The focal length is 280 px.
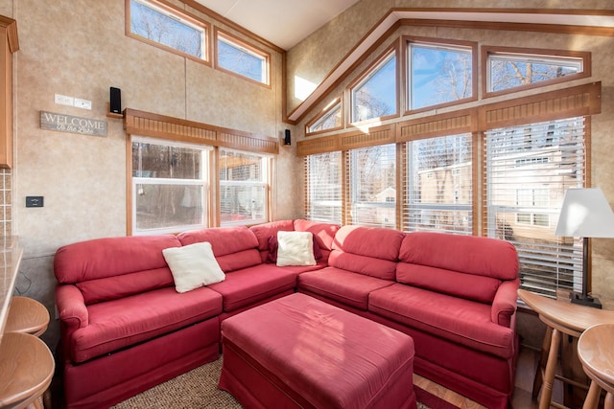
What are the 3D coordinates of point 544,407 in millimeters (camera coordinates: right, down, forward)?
(1401, 1200, 1645)

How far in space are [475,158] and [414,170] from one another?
674 millimetres

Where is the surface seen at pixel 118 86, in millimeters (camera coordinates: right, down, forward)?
(-1957, -1225, 2895)

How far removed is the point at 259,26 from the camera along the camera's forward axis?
3.93 m

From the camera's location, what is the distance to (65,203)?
2621mm

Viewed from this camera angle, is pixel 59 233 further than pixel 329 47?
No

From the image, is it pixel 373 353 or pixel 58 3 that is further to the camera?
pixel 58 3

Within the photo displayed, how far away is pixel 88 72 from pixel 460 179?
3954mm

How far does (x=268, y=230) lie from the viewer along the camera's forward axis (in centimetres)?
388

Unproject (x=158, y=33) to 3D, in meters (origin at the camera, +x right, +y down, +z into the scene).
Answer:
(-1.71, -1.99, 3.22)

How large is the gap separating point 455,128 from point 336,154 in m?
1.69

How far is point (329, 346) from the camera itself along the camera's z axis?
168 centimetres

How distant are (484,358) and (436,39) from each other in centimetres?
320

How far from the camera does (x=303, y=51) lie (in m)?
4.35

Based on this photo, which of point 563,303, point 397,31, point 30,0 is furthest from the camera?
point 397,31

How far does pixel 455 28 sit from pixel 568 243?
2.43 meters

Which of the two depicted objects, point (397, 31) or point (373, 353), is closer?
point (373, 353)

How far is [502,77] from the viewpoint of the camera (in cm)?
277

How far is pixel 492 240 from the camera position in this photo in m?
2.58

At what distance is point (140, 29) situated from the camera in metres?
3.09

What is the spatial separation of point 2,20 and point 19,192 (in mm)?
1305

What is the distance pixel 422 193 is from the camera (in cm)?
334

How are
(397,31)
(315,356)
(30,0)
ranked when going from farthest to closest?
(397,31), (30,0), (315,356)
